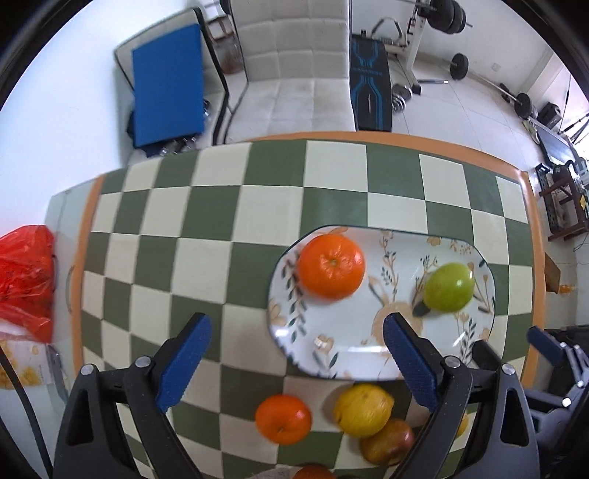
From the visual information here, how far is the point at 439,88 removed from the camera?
1.151 meters

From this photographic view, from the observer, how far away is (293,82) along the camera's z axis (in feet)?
2.276

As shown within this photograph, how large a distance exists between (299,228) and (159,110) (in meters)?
0.748

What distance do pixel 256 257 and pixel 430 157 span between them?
0.922 ft

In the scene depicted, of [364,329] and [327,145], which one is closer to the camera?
[364,329]

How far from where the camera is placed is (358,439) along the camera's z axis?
0.673 ft

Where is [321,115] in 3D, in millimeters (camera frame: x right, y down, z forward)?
(85, -441, 647)

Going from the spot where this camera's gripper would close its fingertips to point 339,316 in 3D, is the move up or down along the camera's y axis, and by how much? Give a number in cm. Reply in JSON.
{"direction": "down", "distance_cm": 3.7}

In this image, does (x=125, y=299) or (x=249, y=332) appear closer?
(x=249, y=332)

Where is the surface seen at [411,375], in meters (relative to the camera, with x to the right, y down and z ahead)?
(0.049, 0.053, 0.077)

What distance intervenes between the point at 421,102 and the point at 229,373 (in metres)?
1.730

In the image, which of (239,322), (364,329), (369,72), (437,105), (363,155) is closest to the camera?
(364,329)

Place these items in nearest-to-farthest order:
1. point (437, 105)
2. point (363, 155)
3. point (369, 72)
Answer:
point (363, 155) → point (369, 72) → point (437, 105)

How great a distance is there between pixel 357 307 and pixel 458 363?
0.172m

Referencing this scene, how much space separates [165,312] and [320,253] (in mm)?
220

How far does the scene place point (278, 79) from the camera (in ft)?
2.311

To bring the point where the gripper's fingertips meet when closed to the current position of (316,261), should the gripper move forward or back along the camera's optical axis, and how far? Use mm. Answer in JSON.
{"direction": "forward", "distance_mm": 67}

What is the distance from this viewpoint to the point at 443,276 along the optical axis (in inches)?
7.40

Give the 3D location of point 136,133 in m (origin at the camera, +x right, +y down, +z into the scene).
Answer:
(-0.602, -0.441, 0.614)

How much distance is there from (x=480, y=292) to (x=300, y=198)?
262 mm

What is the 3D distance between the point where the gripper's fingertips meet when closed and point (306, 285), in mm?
74

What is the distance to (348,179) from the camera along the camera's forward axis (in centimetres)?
27.0

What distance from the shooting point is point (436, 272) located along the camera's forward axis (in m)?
0.196

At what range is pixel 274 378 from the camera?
0.232 metres

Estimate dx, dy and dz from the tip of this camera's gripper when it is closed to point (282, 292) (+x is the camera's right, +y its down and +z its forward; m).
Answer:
(-0.014, 0.008, 0.100)

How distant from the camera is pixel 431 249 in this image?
0.226m

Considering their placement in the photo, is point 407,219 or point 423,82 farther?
point 423,82
